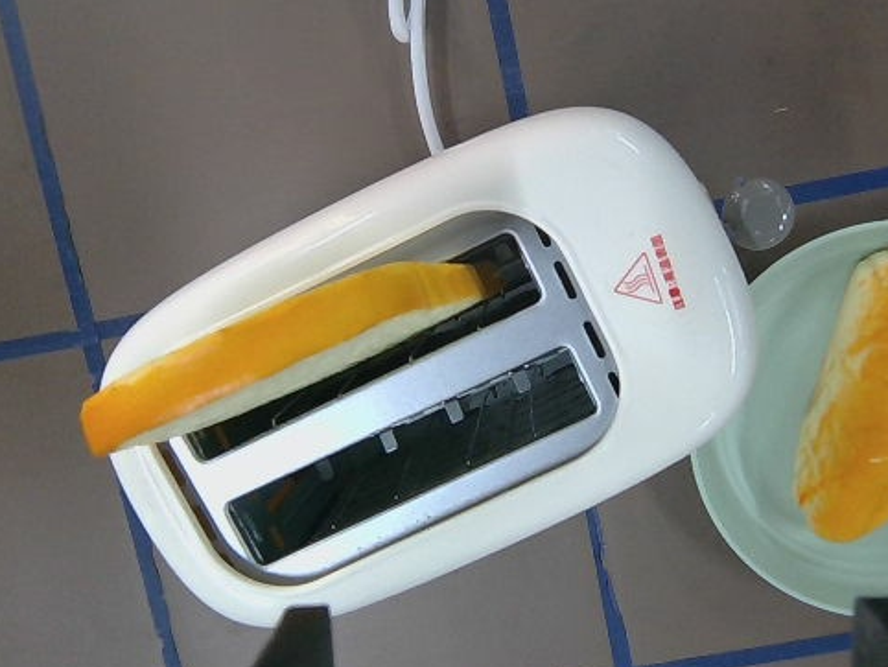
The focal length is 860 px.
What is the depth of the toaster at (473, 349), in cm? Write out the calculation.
Physical size ≈ 21.7 cm
Edges: (139, 513), (723, 227)
Size in pixels = √((723 - 139)² + (513 - 227)²) = 650 px
Depth = focal length × physical size / size in pixels = 860 × 21.7 / 650 = 28.7 cm
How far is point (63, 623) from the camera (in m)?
0.476
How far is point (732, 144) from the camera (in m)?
0.423
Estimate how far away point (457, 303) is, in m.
0.261
